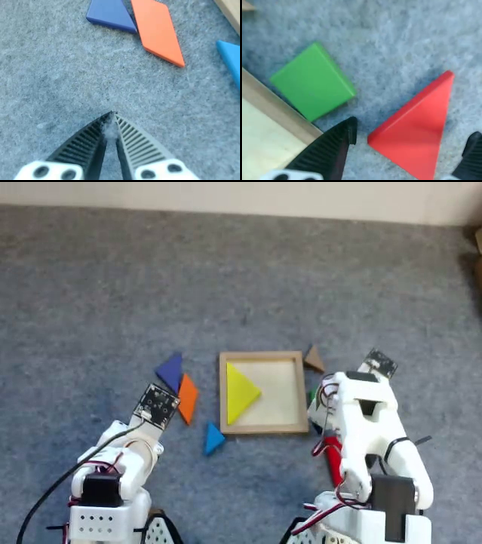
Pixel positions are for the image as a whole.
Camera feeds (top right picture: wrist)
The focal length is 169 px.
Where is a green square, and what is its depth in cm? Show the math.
Pixel: (312, 81)
Edges: (293, 59), (332, 109)
Size in the image = √((332 − 293)² + (109 − 59)²) = 63 px
Physical size ≈ 3.4 cm
Depth = focal length × physical size ÷ size in the image = 169 × 3.4 ÷ 63 = 9.1 cm
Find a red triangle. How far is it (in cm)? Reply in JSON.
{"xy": [414, 135], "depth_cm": 10.7}
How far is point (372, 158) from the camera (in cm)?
13.1
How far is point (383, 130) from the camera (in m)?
0.107
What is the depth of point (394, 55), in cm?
9.5
